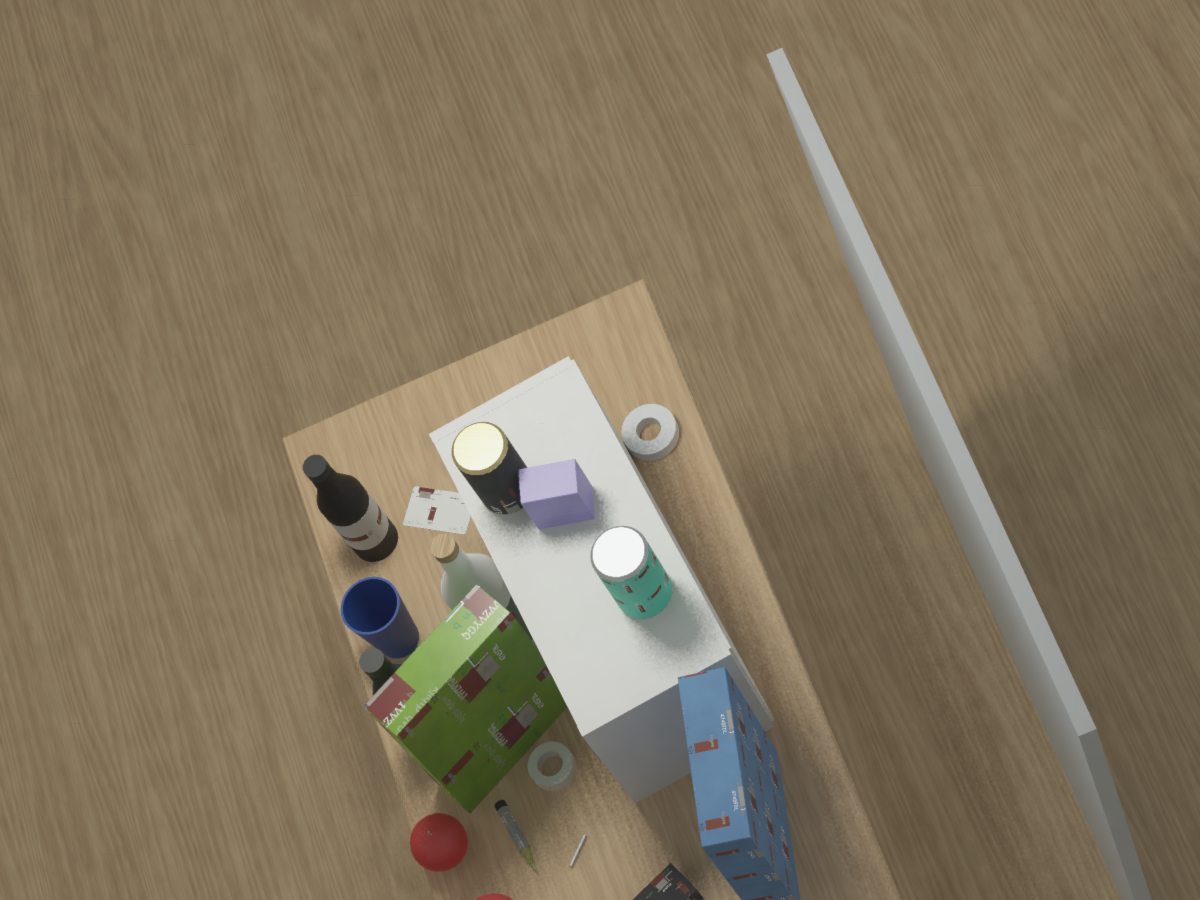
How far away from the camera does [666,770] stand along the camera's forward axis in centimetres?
351.8

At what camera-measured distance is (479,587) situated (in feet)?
11.170

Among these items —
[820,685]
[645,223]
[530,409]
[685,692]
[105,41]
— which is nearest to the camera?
[685,692]

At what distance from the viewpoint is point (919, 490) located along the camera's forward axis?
14.820 ft

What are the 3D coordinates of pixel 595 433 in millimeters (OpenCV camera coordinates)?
(-5, -19, 3497)

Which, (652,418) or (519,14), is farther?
(519,14)

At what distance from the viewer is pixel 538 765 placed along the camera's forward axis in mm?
3594

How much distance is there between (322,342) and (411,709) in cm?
161.9

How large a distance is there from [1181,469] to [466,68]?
1.415 metres

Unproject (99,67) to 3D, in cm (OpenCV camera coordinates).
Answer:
(-87.4, -66.8, 524.6)

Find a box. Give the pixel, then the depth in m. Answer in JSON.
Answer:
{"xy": [556, 494], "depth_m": 3.390}

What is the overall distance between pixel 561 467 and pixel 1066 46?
1710mm

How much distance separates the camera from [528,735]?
141.56 inches

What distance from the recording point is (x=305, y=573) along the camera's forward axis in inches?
186.03

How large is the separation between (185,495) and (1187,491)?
5.214ft

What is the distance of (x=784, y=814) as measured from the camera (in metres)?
3.480

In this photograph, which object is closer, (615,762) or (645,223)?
(615,762)

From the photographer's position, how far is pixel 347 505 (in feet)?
11.964
